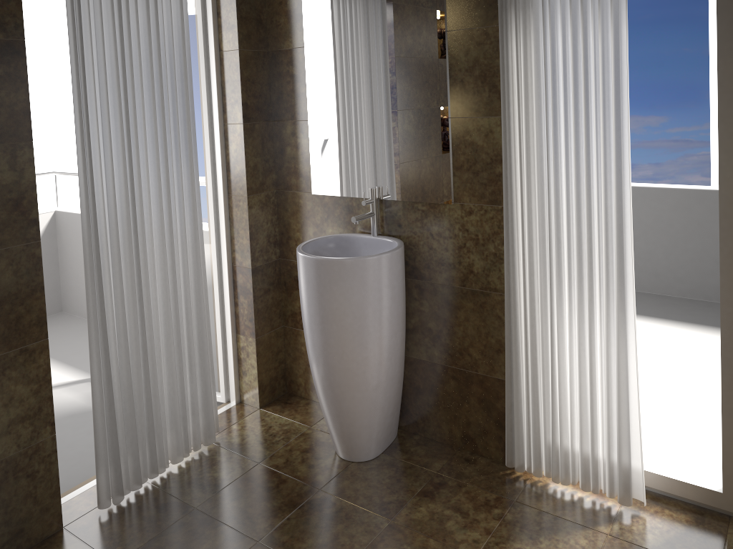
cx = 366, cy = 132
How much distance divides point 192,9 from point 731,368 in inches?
108

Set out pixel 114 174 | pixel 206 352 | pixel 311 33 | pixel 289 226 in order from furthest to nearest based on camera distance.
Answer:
1. pixel 289 226
2. pixel 311 33
3. pixel 206 352
4. pixel 114 174

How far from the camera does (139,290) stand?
248cm

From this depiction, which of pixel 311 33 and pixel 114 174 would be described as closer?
pixel 114 174

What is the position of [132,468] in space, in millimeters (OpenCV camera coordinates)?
(-918, 1323, 2431)

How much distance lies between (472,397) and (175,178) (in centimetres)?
157

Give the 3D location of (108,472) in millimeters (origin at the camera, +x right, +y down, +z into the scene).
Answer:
(-981, 1294, 2353)

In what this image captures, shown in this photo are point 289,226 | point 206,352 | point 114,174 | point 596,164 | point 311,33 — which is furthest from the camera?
point 289,226

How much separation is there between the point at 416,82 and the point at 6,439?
1989mm

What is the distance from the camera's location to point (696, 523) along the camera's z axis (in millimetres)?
2145

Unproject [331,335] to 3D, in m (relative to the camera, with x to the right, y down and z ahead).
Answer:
(-0.14, 0.81, 2.46)

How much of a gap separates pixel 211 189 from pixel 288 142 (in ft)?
1.48

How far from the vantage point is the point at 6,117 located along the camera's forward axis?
212 cm

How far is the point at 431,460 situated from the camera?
8.49ft

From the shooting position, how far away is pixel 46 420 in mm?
2224

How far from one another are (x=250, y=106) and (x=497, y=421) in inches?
70.6

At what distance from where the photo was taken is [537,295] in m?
2.39

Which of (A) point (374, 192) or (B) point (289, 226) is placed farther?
(B) point (289, 226)

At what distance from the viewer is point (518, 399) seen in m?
2.42

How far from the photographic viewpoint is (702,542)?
2.05 metres

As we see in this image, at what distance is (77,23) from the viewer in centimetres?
228

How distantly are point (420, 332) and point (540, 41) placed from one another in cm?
136

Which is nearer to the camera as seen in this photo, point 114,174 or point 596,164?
point 596,164
